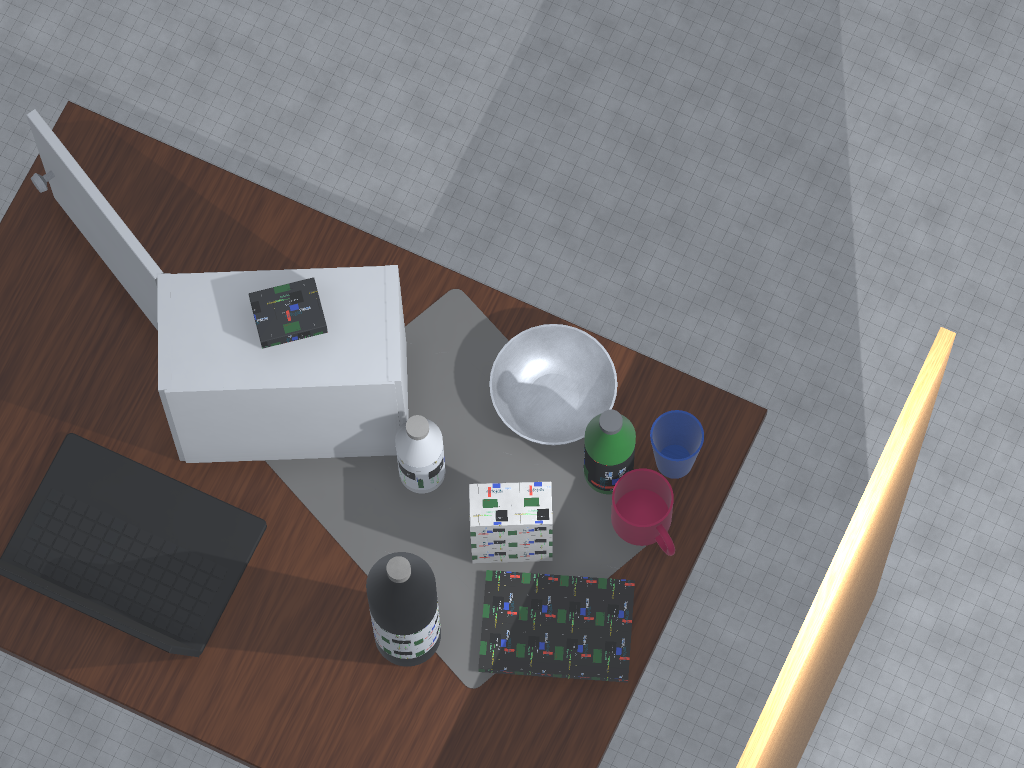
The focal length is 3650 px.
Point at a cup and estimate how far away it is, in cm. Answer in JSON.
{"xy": [676, 442], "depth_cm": 488.6}
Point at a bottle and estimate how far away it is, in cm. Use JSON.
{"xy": [420, 454], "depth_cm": 474.0}
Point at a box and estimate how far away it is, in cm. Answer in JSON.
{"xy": [288, 313], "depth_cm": 462.5}
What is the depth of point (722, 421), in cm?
490.8
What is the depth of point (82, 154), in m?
5.04
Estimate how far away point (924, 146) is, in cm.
571.7
